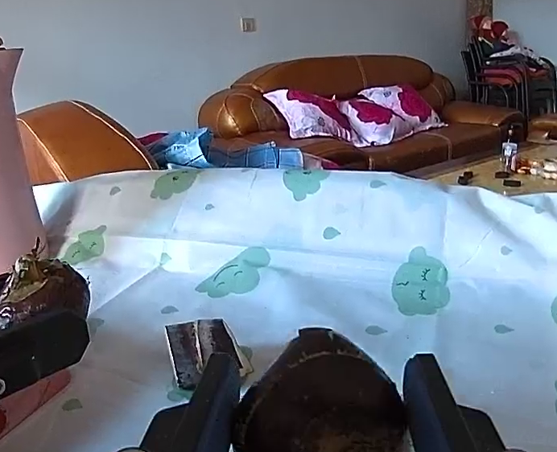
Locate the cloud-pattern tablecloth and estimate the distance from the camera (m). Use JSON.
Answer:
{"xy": [474, 265], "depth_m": 0.351}

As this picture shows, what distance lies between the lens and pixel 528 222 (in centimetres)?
34.9

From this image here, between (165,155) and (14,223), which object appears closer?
(14,223)

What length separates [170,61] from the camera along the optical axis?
267.0 cm

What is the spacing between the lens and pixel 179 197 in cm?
46.8

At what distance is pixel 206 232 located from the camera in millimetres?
438

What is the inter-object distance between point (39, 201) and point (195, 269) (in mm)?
253

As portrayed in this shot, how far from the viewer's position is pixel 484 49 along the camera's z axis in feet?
12.35

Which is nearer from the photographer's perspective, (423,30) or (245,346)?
(245,346)

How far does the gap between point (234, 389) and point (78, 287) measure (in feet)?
0.25

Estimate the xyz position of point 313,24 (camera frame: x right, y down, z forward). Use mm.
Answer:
(221, -1379, 3180)

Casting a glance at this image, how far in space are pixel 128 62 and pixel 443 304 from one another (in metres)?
2.57

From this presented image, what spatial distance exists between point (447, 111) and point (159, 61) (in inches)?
78.92

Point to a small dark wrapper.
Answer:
(200, 350)

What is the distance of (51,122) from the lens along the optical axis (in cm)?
140.3

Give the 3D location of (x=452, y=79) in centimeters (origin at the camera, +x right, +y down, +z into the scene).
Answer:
(154.9, -133.6, 412.1)

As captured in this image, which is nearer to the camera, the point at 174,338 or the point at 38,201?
the point at 174,338

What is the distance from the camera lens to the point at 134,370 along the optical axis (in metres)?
0.29

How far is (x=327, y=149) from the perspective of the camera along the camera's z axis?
2282 mm
